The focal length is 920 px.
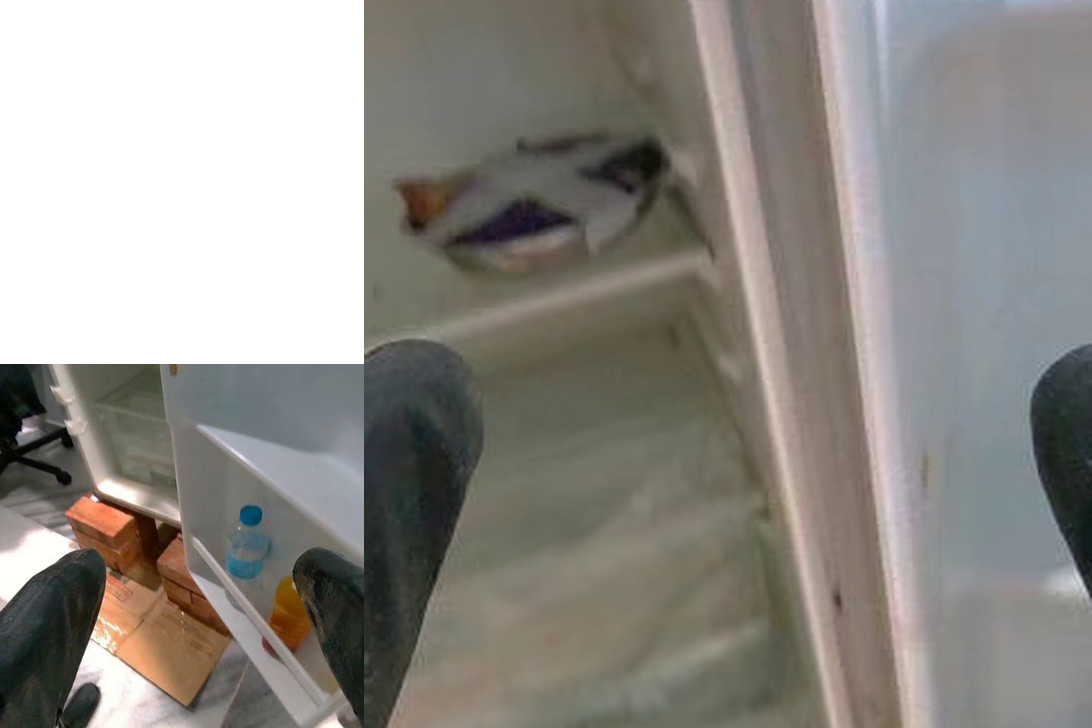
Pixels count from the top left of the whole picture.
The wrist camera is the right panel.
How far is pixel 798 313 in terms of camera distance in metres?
0.385

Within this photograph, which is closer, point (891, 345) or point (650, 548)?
point (891, 345)

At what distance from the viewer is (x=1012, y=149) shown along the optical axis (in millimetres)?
254

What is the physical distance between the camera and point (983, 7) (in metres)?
0.219

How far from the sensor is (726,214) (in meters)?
0.412

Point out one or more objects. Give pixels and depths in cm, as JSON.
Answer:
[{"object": "wrapped packet", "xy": [533, 203], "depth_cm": 50.8}]

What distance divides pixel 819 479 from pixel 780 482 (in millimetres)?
50

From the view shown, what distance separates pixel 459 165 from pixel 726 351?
0.887ft

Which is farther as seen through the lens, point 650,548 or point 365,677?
point 650,548

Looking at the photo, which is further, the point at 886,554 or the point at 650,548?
the point at 650,548

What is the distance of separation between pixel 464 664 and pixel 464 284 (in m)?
0.267

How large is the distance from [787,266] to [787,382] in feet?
0.259

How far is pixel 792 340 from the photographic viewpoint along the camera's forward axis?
405 millimetres

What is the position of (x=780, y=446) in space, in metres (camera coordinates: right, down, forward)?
(0.027, 0.041, 0.466)

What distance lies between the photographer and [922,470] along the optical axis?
32.1 cm

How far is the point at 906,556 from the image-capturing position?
0.330m

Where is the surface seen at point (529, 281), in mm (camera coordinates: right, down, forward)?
(-108, -45, 493)

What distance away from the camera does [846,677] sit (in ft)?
1.776
